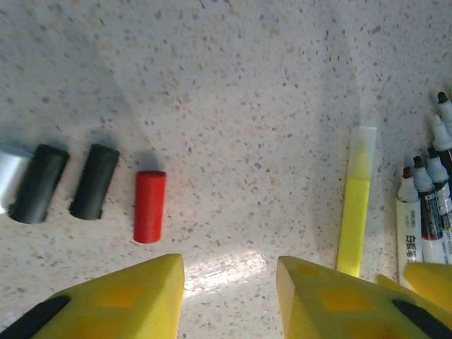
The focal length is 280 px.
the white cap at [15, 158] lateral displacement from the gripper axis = 4 inches to the left
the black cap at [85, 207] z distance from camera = 6 inches
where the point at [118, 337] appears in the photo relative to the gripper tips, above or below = Below
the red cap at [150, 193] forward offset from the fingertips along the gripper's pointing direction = 2 inches
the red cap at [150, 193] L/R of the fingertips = Left
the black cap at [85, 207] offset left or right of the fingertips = 3 inches to the left
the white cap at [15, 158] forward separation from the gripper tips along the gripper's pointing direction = 2 inches
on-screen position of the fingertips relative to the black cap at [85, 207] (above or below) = Below
